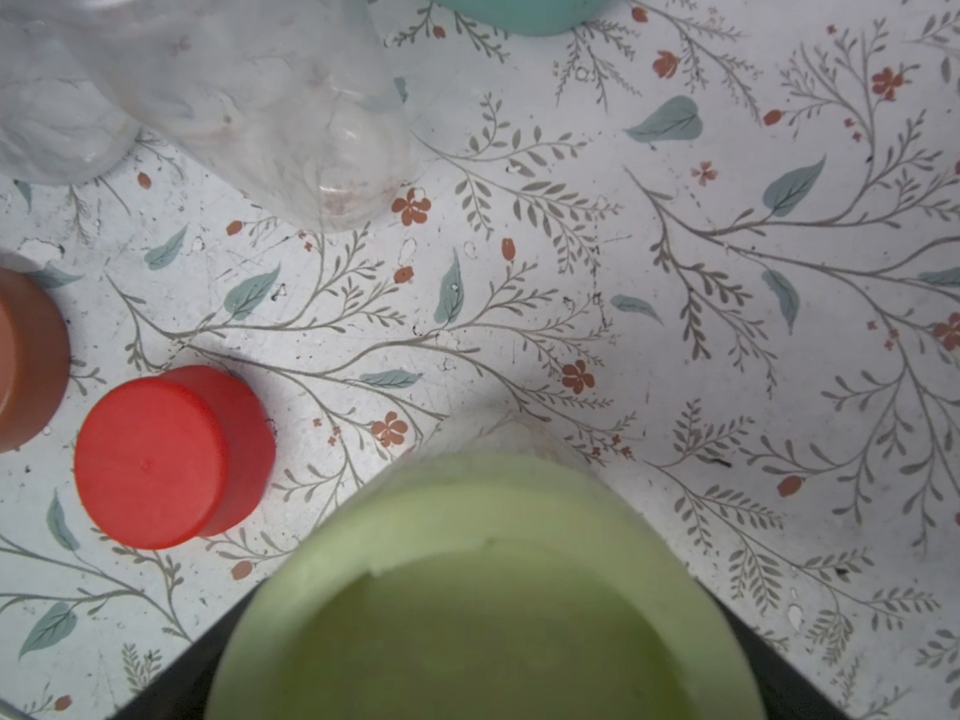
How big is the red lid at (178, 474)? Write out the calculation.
True span ≈ 6.1 cm
Edge pixels: (152, 378), (195, 535)
Apparent span = √((195 − 152)² + (535 − 378)²) = 163 px
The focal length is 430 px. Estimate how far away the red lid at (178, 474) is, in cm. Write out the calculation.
Depth = focal length × true span / apparent span = 430 × 6.1 / 163 = 16.1 cm
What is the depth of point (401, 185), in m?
0.20
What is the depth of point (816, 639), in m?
0.19
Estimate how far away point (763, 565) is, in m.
0.19
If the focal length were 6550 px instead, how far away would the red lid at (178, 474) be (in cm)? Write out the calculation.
Depth = focal length × true span / apparent span = 6550 × 6.1 / 163 = 245.1 cm
